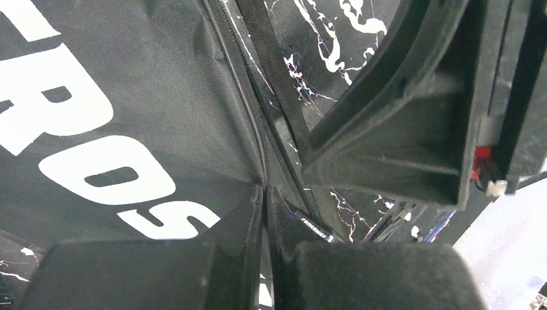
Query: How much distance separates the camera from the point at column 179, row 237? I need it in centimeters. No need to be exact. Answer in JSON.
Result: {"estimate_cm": 22}
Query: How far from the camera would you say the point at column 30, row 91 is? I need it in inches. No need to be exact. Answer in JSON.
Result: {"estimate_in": 6}
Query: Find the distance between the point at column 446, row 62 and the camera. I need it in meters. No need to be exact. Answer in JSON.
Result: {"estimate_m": 0.10}
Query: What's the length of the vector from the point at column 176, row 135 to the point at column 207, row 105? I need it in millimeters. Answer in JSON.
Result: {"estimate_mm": 30}
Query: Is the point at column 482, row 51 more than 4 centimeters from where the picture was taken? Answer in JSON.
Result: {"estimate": true}
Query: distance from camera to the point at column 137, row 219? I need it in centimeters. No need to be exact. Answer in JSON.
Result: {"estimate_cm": 21}
